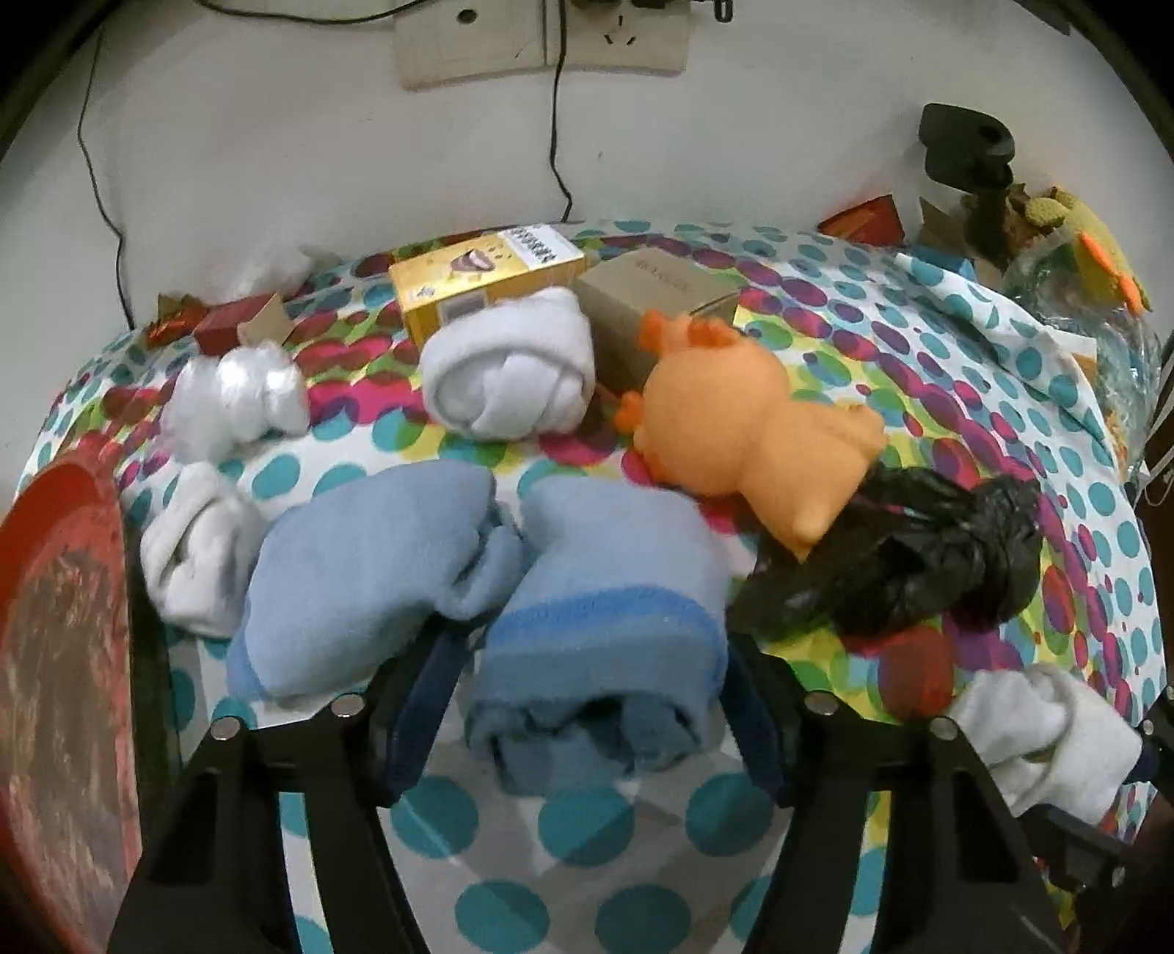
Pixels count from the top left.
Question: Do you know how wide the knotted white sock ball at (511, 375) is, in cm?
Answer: 5.5 cm

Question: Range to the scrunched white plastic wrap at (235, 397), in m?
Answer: 0.141 m

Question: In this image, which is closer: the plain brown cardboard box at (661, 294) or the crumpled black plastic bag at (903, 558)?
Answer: the crumpled black plastic bag

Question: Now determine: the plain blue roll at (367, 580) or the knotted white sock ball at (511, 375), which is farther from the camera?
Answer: the knotted white sock ball

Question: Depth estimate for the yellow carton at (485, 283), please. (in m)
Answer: 0.173 m

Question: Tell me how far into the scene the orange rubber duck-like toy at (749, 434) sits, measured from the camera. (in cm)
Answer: 11.3 cm

